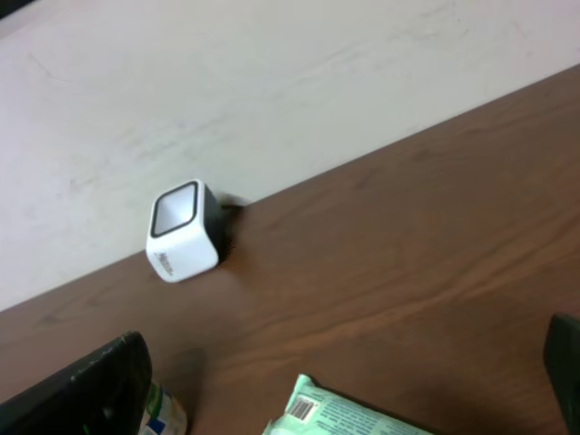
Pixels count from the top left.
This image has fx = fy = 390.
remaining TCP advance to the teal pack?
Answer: Around 4.0 inches.
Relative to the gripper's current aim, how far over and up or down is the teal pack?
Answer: 0.4 inches to the left, 5.8 inches down.
